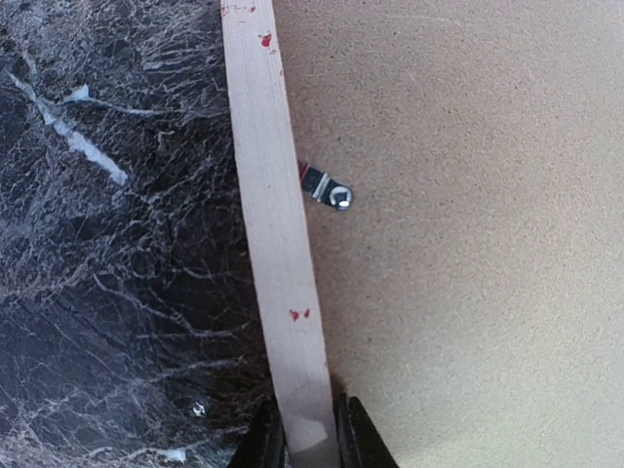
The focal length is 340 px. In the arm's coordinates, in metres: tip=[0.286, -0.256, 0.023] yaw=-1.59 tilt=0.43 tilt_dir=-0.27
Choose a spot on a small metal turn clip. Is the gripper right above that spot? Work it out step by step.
Small metal turn clip: pixel (319, 185)
Where the gripper would land: (311, 412)
Error right in the picture: about 0.004 m
Error up in the picture: about 0.069 m
Picture right, in the arm's axes = (cos(yaw), sin(yaw)) = (cos(-1.59), sin(-1.59)) = (-0.019, -1.000)
Picture up, in the arm's axes = (-sin(yaw), cos(yaw)) = (1.000, -0.019)
Move = error right * picture right + error up * picture up = 0.004 * (-0.019, -1.000) + 0.069 * (1.000, -0.019) = (0.069, -0.005) m
Target = tip + move = (0.286, -0.256) + (0.069, -0.005) = (0.355, -0.261) m
Distance to move = sqrt(0.069^2 + (-0.005)^2) = 0.069 m
Lined up (within 0.02 m)? 0.069 >= 0.02, so no
